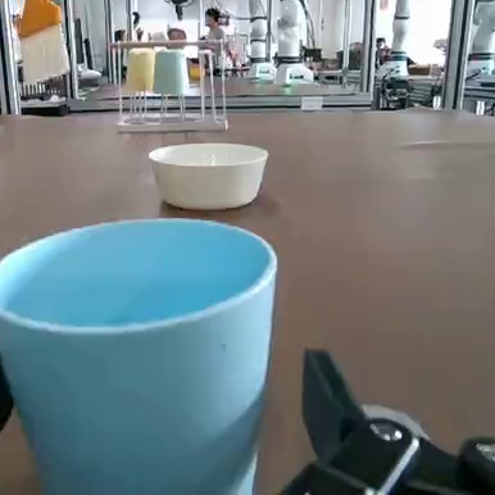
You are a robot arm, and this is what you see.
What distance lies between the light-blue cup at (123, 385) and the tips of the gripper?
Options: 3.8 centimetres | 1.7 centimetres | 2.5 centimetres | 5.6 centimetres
5.6 centimetres
